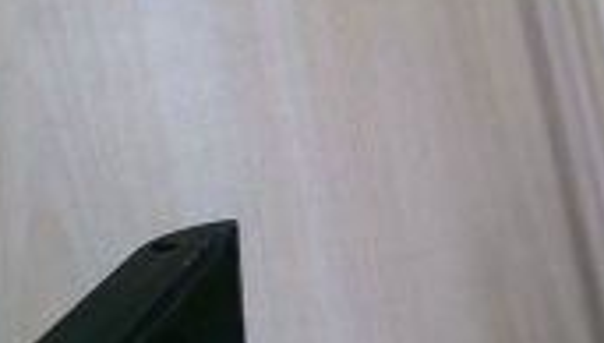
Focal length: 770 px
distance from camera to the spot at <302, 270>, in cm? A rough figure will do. 20 cm
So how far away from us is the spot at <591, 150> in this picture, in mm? 191 mm
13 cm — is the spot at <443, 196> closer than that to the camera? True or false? false
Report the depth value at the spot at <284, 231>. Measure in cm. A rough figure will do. 21 cm
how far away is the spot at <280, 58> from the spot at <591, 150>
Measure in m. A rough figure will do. 0.09 m
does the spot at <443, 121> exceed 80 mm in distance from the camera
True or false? true
